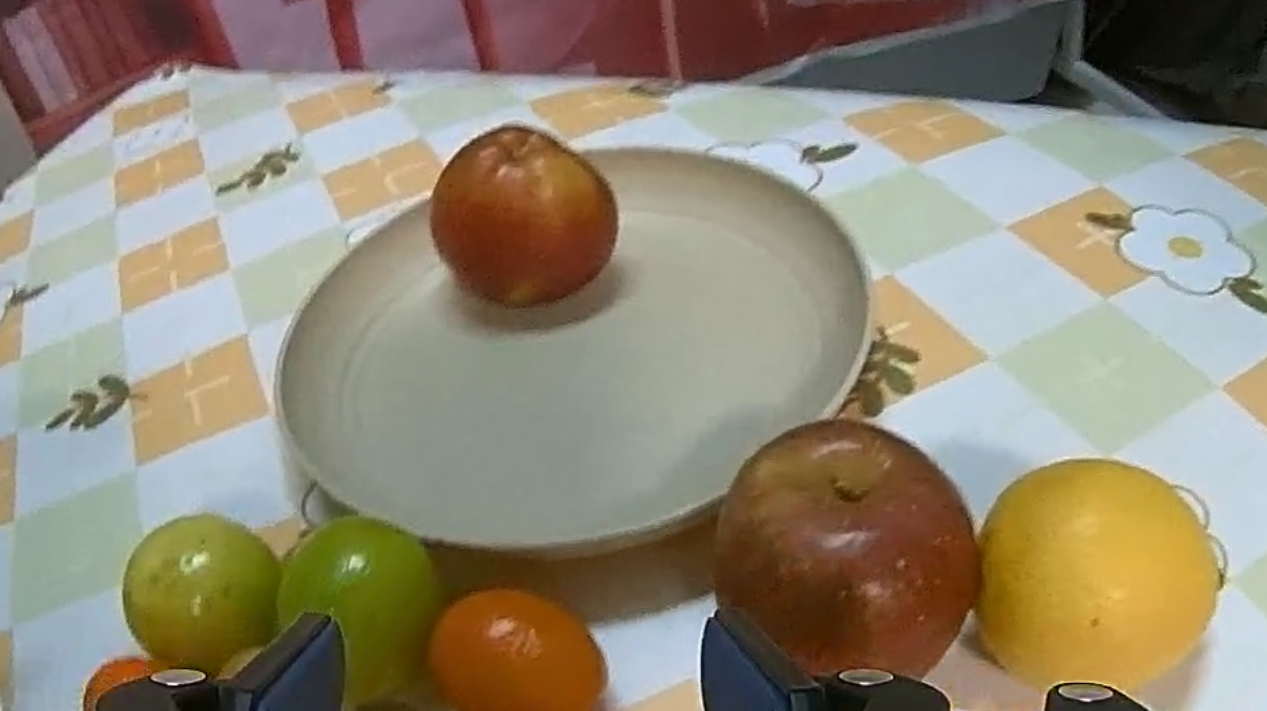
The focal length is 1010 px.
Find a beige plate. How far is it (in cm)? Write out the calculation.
Position in the image: (584, 422)
Edge pixels: (290, 443), (868, 270)
Size in pixels = √((868 − 290)² + (443 − 270)²) = 603 px
Physical size ≈ 19.5 cm
Depth = focal length × physical size ÷ size in pixels = 1010 × 19.5 ÷ 603 = 32.7 cm
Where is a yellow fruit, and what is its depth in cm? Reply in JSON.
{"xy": [1100, 569], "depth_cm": 18.7}
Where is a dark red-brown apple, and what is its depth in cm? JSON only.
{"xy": [846, 545], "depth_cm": 20.2}
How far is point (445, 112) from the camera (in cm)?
51.9
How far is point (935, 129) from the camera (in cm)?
41.3
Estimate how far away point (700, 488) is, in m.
0.291
